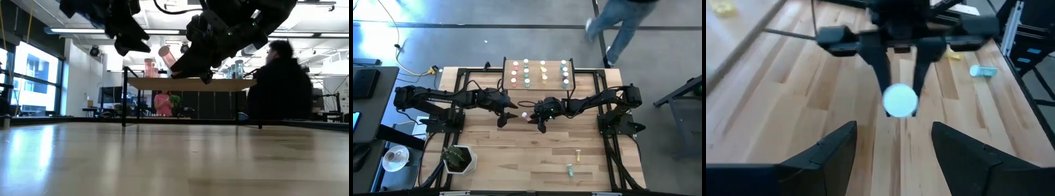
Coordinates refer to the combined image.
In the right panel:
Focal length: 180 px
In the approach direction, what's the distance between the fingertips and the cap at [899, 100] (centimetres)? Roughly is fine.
5 centimetres or so.
